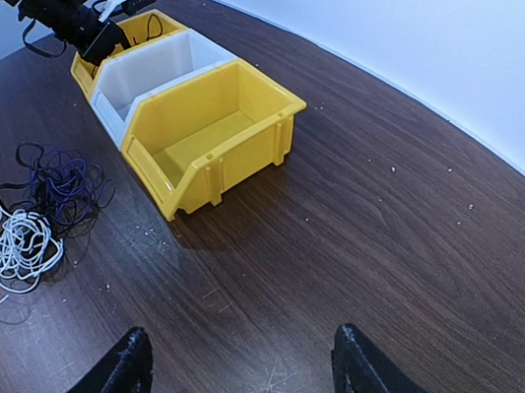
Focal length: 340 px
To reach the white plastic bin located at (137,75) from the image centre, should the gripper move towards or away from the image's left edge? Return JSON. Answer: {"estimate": "towards"}
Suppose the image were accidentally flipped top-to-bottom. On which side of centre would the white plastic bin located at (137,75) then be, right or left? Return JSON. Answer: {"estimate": "left"}
